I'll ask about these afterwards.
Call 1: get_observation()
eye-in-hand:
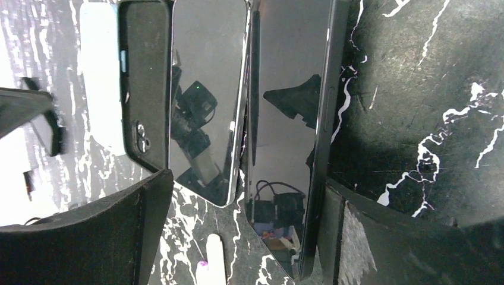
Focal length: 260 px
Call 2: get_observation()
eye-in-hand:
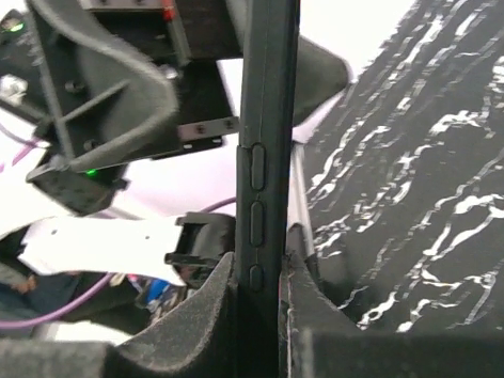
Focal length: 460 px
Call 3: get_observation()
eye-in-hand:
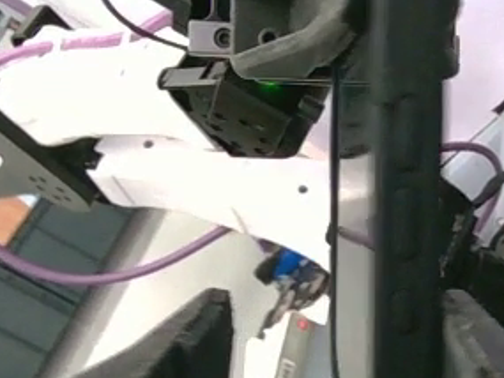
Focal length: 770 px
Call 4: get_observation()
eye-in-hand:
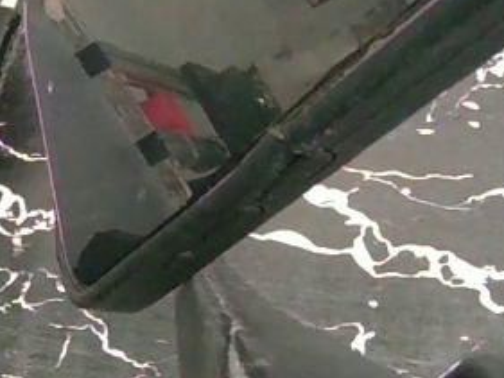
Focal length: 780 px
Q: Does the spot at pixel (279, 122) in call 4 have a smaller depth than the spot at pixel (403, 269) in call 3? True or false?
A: True
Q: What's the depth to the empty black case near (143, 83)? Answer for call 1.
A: 0.235 meters
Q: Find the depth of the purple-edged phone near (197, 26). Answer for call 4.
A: 0.100 meters
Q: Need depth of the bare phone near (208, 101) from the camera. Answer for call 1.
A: 0.184 meters
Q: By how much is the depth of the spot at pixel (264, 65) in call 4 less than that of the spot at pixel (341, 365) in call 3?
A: 0.060 meters
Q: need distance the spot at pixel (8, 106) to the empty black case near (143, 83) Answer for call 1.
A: 0.135 meters
